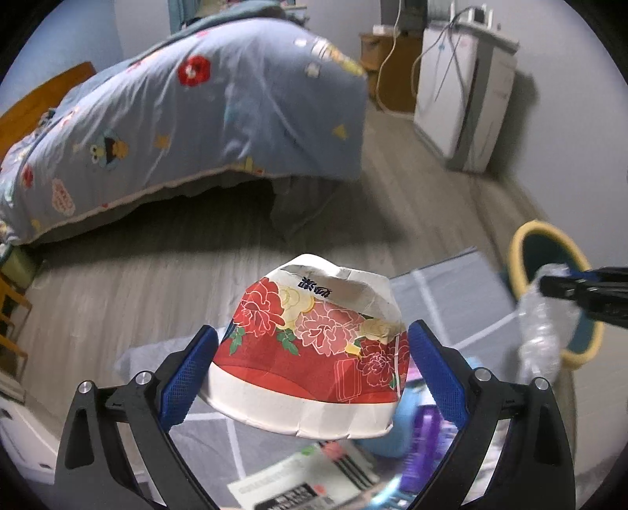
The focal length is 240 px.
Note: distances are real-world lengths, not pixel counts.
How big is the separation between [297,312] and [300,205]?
0.556 meters

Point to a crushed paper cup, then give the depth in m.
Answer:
(314,349), 0.099 m

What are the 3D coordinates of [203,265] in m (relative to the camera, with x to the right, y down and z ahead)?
(-0.299, 0.017, 0.609)

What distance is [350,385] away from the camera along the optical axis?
93 mm

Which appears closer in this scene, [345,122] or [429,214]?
[345,122]

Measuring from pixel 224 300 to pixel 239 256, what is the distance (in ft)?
0.433

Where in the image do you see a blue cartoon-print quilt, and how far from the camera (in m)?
(196, 110), 0.392 m

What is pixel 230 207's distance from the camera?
73.9cm

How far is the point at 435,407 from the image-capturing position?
0.179 metres

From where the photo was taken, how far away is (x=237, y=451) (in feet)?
0.595

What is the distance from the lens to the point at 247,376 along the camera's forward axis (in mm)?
88

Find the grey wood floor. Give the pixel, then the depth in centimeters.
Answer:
(117, 282), 58.6 centimeters

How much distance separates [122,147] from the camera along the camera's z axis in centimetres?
41.7

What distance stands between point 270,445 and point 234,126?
0.523 metres

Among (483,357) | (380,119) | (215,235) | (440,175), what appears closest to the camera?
(483,357)

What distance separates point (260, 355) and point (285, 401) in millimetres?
22

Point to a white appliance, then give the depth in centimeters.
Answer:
(451, 102), 65.9 centimeters

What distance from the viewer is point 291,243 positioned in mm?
639

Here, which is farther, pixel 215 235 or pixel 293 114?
pixel 215 235

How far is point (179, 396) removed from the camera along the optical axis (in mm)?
67

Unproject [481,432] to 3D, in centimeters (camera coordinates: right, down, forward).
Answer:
(4.5, 4.7, 4.1)
